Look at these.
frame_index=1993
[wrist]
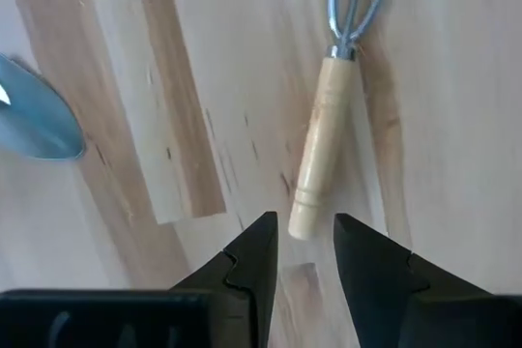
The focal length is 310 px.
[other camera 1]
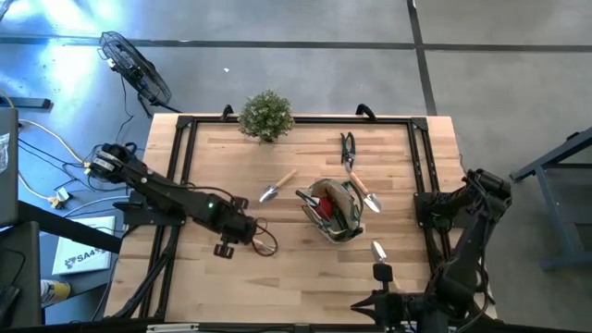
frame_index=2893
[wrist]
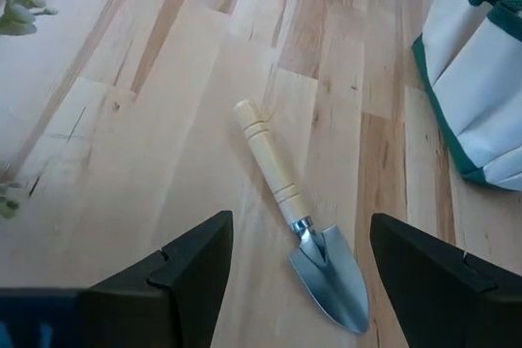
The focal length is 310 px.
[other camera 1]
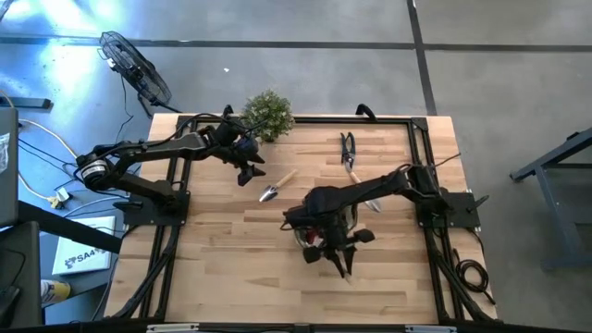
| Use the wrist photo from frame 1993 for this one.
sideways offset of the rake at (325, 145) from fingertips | Right 14 mm. |
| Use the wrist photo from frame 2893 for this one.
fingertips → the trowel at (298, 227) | 101 mm. |
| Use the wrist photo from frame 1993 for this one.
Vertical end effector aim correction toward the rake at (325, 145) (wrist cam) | Up. |
